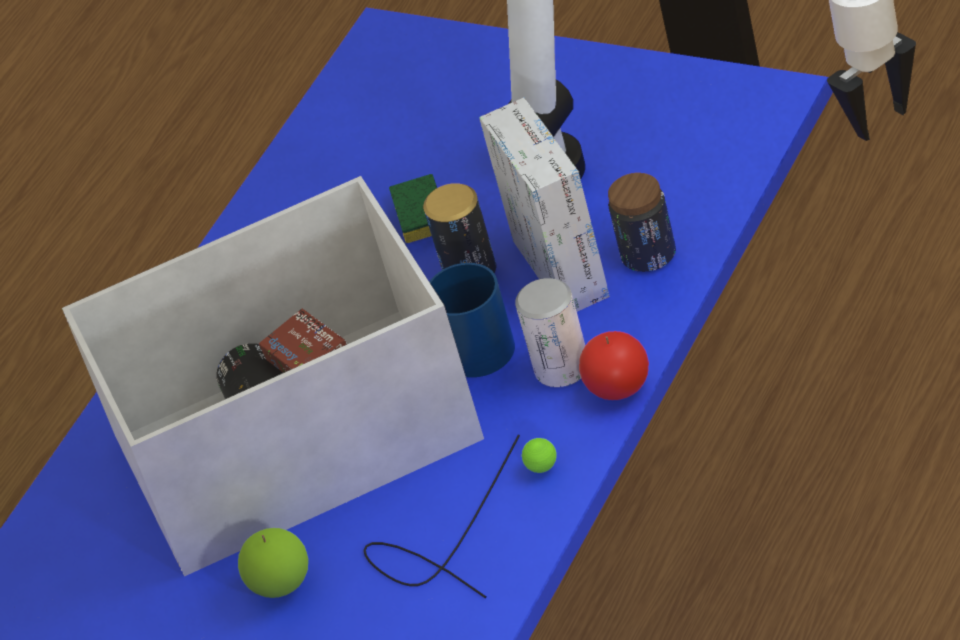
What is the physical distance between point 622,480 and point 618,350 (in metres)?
1.221

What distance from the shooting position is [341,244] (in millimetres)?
3824

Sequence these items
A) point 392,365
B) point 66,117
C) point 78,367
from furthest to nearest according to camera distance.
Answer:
point 66,117 > point 78,367 > point 392,365

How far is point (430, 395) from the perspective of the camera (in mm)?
3671

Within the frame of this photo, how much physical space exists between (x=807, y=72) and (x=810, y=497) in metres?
0.966

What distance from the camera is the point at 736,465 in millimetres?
4876

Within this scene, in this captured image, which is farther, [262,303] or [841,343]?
[841,343]

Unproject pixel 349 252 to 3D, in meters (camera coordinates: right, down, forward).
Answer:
(-0.155, -0.080, 3.836)

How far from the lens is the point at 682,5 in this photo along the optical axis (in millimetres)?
5054

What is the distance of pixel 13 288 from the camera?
5.509m

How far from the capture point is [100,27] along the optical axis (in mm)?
5979

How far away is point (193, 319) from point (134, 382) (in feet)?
0.348

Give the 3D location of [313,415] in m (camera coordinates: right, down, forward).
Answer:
(-0.186, 0.107, 3.619)

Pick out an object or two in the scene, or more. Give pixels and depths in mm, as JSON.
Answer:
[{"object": "mug", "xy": [475, 317], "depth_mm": 3755}, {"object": "jar", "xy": [641, 222], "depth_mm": 3824}]

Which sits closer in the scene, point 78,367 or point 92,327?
point 92,327

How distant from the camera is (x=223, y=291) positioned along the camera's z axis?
379.6 cm

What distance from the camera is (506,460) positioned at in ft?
12.177

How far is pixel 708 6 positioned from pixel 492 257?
1.227 metres
